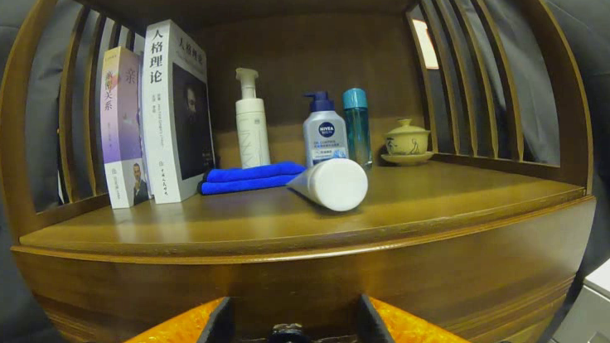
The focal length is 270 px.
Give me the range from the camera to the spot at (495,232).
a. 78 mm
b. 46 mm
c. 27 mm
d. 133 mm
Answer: d.
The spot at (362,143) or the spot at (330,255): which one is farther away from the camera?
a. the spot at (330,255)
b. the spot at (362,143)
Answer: b.
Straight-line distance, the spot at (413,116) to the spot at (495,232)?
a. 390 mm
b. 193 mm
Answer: a.
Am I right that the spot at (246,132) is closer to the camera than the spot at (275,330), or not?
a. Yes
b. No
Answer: b.
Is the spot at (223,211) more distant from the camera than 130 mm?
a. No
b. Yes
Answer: b.
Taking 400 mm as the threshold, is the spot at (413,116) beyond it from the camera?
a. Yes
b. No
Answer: a.
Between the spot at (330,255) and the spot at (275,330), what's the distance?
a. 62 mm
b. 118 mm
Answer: a.
